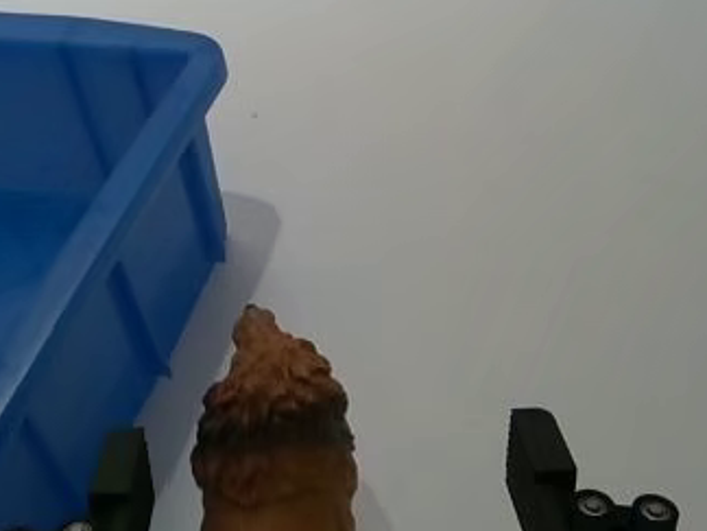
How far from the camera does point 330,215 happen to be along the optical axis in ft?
0.97

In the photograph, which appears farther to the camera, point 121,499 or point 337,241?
point 337,241

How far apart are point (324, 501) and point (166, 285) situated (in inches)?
3.84

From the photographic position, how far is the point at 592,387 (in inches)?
9.79

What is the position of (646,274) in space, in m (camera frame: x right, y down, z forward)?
(0.091, 0.003, 0.274)

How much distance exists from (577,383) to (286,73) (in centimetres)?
17.8

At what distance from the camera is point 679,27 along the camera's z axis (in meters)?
0.35

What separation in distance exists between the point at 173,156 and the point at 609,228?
0.483 feet

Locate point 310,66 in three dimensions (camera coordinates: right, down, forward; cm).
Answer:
(-1.8, -8.3, 35.5)

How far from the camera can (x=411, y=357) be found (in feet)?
0.85

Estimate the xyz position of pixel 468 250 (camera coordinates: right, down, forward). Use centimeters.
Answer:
(3.7, -0.5, 28.4)

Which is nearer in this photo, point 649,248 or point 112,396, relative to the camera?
point 112,396

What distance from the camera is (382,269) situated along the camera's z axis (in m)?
0.28

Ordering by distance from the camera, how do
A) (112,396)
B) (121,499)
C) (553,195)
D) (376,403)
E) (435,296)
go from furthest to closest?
(553,195) > (435,296) > (376,403) > (112,396) > (121,499)

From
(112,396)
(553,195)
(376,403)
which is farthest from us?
(553,195)

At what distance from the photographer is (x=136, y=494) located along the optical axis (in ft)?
0.54

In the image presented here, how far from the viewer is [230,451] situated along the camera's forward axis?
16.8 cm

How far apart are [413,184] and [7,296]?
14.3 cm

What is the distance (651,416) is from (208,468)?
0.429 feet

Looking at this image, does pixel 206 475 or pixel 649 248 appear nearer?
pixel 206 475

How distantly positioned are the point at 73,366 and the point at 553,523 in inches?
4.39

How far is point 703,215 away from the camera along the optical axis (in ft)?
0.95

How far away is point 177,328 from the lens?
26.2 cm
